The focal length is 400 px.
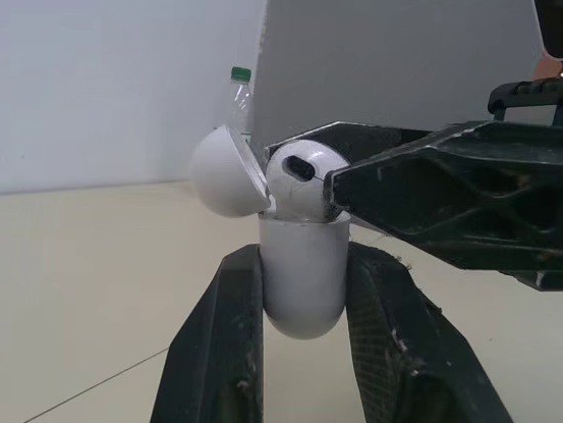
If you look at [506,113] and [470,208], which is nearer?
[470,208]

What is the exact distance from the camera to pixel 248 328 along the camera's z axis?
6.4 cm

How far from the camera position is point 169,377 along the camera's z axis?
6.0cm

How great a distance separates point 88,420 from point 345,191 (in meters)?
0.211

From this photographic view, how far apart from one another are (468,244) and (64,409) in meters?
0.230

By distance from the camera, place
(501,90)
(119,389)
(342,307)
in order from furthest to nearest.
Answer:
(119,389) → (501,90) → (342,307)

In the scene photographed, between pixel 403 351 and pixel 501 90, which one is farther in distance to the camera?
pixel 501 90

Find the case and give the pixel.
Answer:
(301, 286)

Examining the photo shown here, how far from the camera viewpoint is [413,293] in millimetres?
68

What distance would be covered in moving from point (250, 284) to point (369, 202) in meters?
0.027

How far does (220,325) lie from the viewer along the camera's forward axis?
65 millimetres

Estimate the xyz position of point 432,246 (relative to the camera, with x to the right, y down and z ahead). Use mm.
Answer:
(28, 7, 76)

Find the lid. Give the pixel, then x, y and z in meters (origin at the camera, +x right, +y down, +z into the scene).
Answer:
(222,172), at (-0.011, -0.007, 0.074)

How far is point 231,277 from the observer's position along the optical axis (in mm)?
77

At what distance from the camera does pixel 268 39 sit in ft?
2.811

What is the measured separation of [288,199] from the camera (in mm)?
78

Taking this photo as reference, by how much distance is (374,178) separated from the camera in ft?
0.239

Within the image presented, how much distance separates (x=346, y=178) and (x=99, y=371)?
9.33 inches

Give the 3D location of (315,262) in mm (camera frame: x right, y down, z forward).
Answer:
(7, 10, 80)
